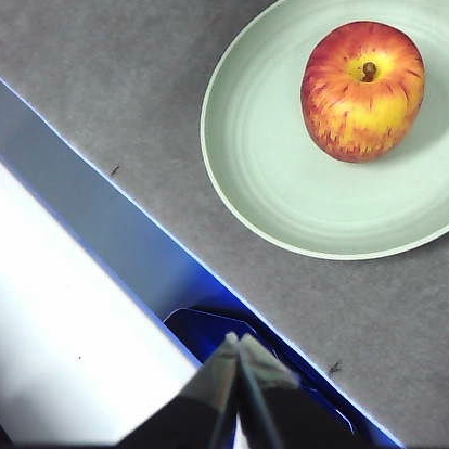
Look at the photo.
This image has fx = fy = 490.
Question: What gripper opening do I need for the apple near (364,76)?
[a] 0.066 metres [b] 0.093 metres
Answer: [a] 0.066 metres

